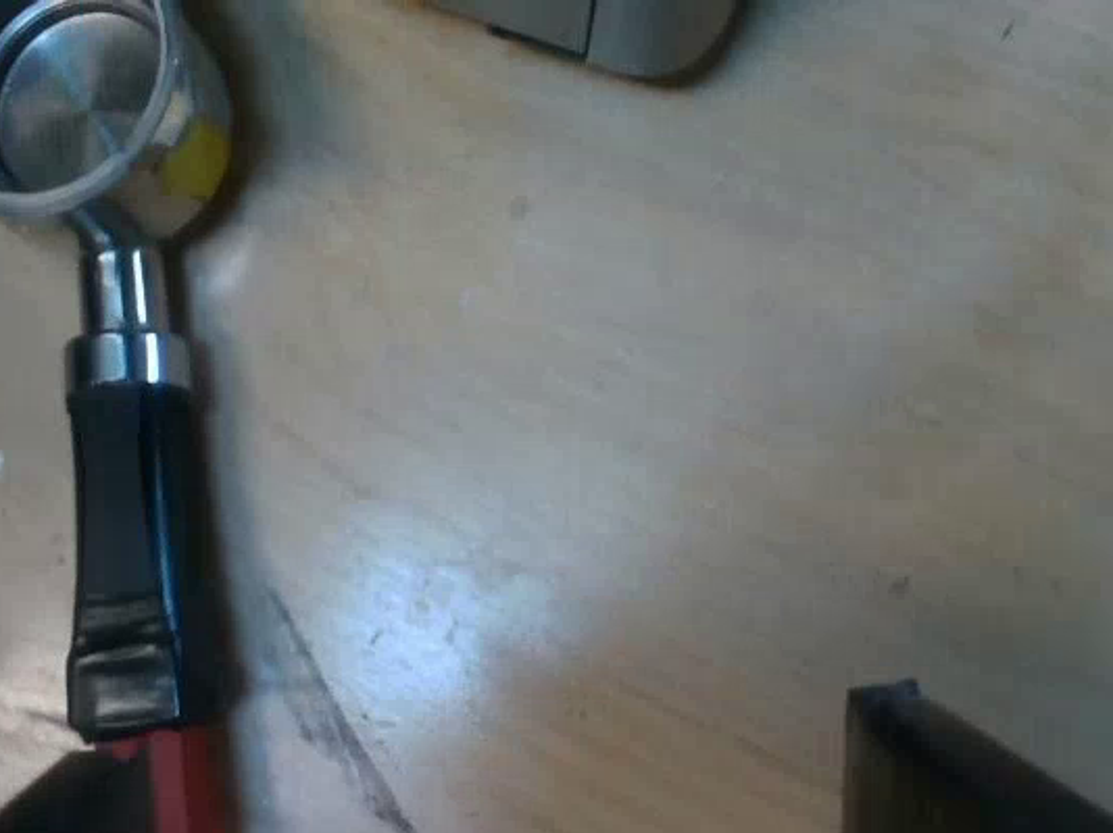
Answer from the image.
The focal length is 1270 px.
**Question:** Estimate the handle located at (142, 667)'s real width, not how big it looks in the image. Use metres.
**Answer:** 0.028 m

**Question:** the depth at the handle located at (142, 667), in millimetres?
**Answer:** 259 mm

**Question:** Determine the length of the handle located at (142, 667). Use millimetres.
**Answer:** 82 mm

